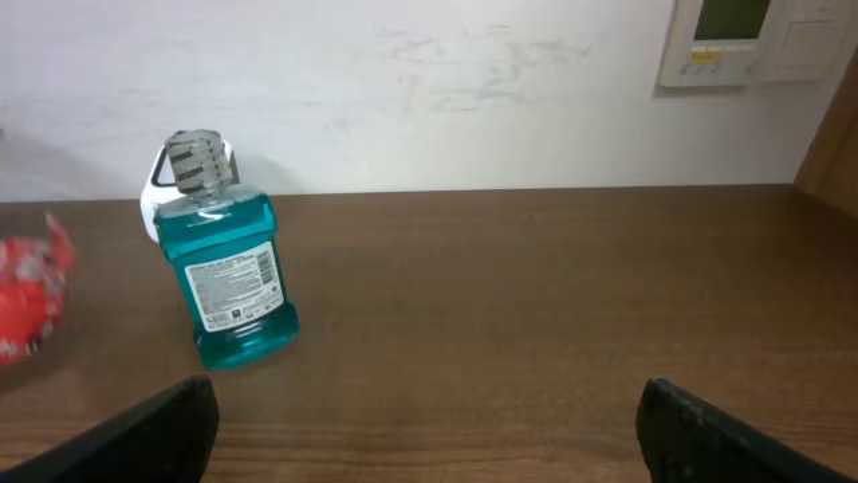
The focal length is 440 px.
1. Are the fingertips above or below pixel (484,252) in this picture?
In the picture, the fingertips are below pixel (484,252).
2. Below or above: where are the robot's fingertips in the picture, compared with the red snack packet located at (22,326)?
The robot's fingertips appear below the red snack packet located at (22,326) in the picture.
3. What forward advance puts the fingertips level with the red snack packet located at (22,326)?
172 mm forward.
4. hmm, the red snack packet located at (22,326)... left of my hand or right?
Should be left.
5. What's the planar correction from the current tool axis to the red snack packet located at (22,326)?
Move 280 mm left and 107 mm down.
